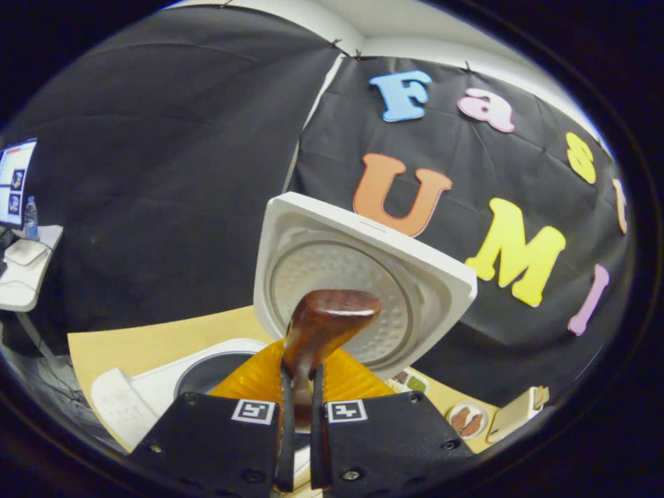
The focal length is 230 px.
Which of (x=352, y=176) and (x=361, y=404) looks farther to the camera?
(x=352, y=176)

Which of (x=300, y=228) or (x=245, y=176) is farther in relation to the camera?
(x=245, y=176)

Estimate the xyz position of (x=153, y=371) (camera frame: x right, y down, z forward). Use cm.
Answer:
(-34.8, 28.7, 27.4)

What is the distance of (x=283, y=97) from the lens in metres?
0.69

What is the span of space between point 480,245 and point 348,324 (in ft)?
2.49

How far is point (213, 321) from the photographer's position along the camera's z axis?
516 millimetres

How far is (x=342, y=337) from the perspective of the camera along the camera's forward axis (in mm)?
80

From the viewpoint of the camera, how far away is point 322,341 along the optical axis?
81 mm

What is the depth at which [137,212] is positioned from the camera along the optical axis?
64.2cm

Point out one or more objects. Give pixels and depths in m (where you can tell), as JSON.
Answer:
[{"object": "pot", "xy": [211, 373]}, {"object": "plate", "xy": [466, 418]}, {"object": "divided tray", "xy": [408, 381], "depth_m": 0.508}, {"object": "lid", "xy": [341, 265], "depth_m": 0.228}, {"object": "toaster", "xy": [516, 413]}, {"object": "wooden spoon", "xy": [323, 325], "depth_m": 0.074}]

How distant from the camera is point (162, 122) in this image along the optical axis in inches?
23.02

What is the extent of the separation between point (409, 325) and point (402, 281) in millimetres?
56

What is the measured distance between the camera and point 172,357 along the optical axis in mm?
340

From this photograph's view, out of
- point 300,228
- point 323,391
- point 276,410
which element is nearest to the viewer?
point 276,410

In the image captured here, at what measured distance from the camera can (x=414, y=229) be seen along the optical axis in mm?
732

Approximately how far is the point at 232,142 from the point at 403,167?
2.192 ft

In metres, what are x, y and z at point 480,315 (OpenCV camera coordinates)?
(0.524, 0.247, 0.615)

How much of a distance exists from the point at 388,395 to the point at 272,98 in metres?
1.01
